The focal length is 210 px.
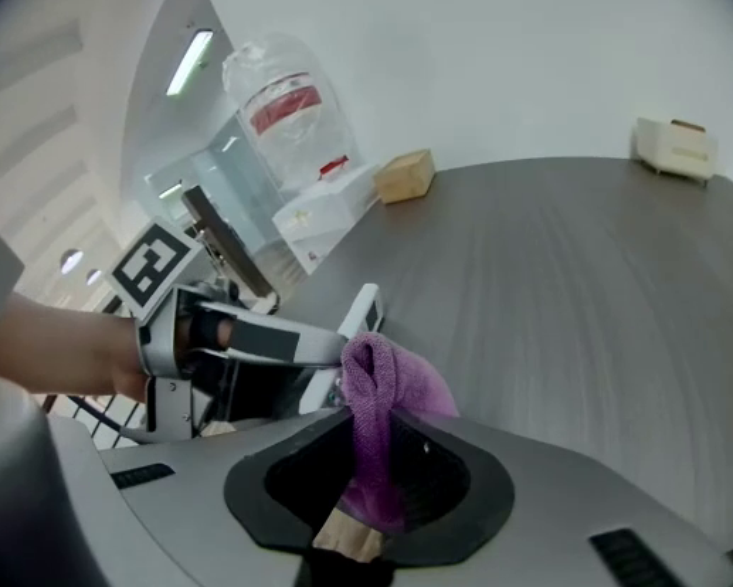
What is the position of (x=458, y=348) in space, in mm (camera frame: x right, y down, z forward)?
(77, 45, 166)

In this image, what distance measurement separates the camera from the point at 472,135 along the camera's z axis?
50.4 centimetres

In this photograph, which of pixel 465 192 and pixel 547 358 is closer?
pixel 547 358

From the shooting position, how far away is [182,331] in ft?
0.373

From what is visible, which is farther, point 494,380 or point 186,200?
point 186,200

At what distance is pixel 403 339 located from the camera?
0.643 ft

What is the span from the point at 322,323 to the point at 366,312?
102 millimetres

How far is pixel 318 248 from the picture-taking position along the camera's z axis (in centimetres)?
65.5

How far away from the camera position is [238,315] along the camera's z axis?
0.122 m

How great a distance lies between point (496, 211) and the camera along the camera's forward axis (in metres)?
0.306

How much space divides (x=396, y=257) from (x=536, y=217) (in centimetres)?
22.1

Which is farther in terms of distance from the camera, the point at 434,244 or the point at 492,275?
the point at 434,244

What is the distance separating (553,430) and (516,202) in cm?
35.6

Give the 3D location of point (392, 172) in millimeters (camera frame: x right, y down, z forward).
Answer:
(59, -288, 468)

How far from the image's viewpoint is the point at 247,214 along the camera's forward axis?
3.802 meters

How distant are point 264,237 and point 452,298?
4.561 meters

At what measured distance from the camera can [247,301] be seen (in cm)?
197.0
